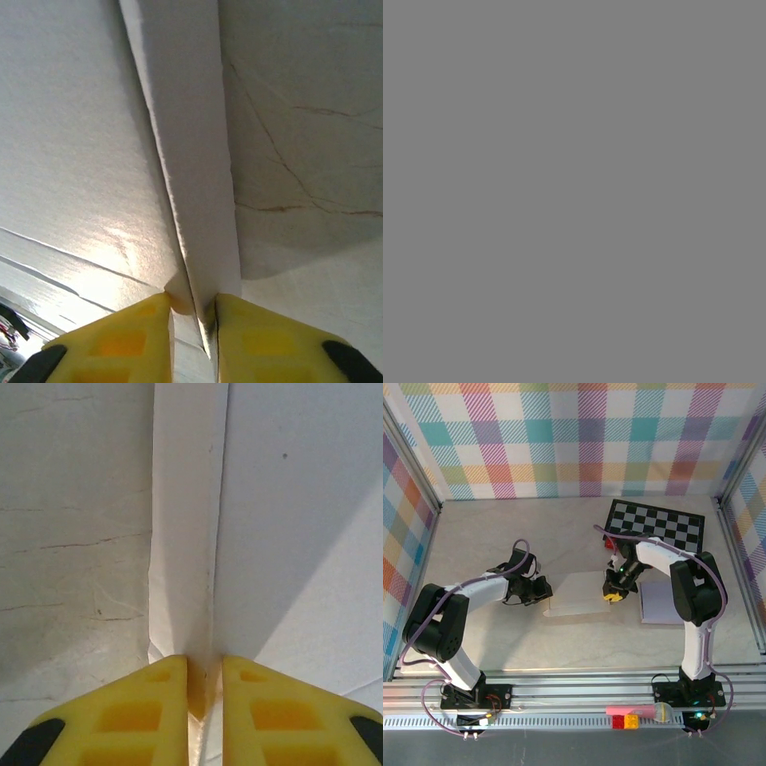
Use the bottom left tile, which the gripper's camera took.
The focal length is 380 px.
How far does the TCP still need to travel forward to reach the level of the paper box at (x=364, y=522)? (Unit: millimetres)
31 millimetres along the approach axis.
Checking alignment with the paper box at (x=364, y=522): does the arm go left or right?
Pretty sure it's right.
